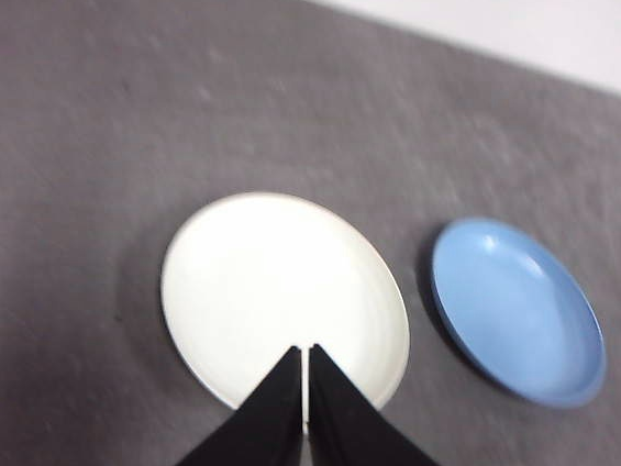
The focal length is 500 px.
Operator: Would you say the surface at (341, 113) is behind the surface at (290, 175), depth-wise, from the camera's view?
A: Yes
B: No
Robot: A: Yes
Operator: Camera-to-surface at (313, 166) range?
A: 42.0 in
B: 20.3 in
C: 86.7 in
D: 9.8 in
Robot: B: 20.3 in
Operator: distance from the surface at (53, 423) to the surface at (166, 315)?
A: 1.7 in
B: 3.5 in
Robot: B: 3.5 in
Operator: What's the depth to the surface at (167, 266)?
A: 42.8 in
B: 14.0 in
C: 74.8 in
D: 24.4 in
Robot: B: 14.0 in
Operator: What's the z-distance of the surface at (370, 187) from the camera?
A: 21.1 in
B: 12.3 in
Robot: A: 21.1 in
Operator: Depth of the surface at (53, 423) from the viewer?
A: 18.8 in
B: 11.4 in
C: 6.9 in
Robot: B: 11.4 in
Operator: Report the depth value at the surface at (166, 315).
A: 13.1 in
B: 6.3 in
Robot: A: 13.1 in
